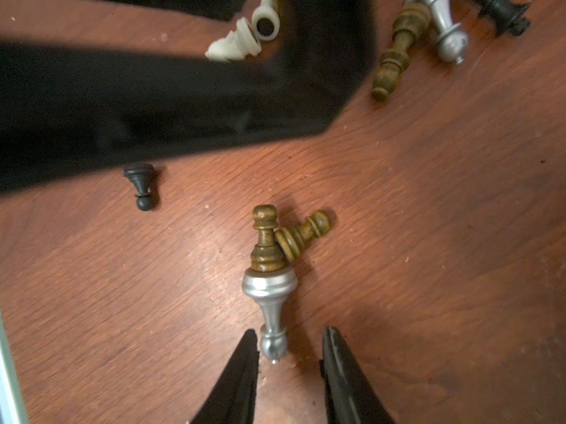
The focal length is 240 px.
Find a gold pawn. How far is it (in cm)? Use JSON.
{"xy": [292, 237], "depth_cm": 11.1}
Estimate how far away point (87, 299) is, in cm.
13.3
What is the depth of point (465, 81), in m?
0.119
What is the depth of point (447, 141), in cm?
11.7
